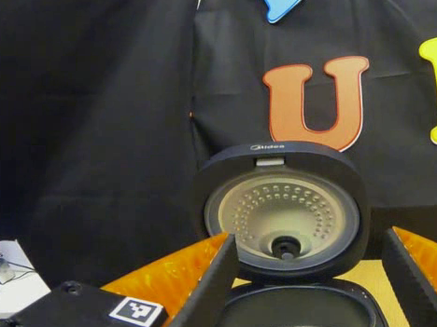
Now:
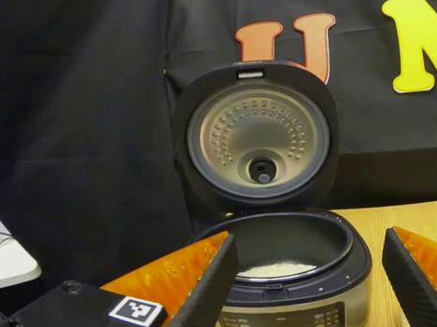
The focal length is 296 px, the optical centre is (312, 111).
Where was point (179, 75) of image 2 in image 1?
[206, 120]
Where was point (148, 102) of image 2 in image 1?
[174, 144]
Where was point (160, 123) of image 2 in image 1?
[186, 165]
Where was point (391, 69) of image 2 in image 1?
[429, 118]
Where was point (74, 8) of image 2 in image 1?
[93, 46]
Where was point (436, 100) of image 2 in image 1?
out of view
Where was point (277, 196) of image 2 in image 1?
[301, 269]
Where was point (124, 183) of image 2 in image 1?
[149, 225]
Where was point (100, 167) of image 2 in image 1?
[124, 208]
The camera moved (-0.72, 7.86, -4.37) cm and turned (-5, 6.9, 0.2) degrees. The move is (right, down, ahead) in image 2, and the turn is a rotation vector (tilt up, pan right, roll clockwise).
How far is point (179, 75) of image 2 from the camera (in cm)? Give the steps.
Match in image 1: (206, 120)
Lens distortion: too large to triangulate
Estimated depth ≈ 87.3 cm
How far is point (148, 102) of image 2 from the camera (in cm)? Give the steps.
Match in image 1: (174, 144)
Lens distortion: too large to triangulate
Estimated depth ≈ 85.2 cm
